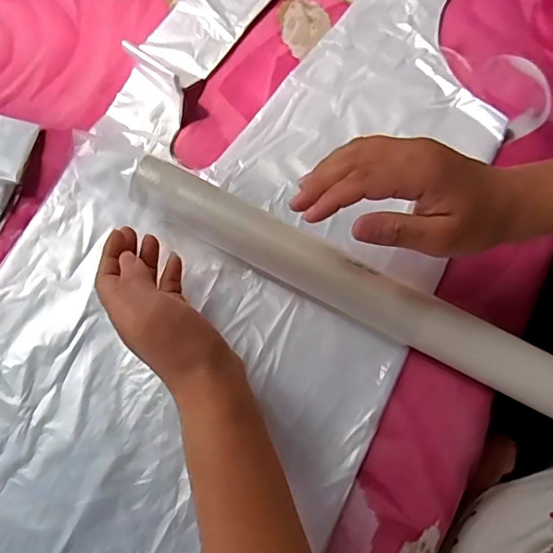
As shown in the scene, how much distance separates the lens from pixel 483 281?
0.406m

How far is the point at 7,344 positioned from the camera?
0.368m

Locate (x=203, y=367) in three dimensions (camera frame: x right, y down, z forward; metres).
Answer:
(-0.040, 0.051, 0.272)

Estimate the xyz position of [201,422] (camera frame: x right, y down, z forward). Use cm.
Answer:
(-4.1, 8.0, 26.7)

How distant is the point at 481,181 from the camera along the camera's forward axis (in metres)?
0.308

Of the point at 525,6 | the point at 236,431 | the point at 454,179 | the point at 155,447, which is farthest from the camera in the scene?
the point at 525,6

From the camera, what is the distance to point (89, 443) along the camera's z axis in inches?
13.57

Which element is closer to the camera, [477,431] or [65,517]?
[65,517]

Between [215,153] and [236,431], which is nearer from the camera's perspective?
[236,431]

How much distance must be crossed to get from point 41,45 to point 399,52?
1.018ft

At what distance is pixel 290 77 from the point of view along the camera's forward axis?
466 millimetres

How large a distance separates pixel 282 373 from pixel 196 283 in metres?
0.096

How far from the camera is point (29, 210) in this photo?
0.411 m

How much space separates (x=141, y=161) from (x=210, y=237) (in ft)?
0.244

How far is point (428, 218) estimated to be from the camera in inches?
12.08

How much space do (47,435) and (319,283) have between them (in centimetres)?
22.5

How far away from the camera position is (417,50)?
478mm

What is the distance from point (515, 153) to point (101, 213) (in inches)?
13.44

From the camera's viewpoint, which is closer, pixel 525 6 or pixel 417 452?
pixel 417 452

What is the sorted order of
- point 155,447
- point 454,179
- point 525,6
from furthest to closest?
1. point 525,6
2. point 155,447
3. point 454,179

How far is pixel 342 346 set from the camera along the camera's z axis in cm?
38.2

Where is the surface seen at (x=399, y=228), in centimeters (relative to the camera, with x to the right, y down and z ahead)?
(7.1, -2.5, 30.5)

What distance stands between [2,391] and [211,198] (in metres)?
0.208
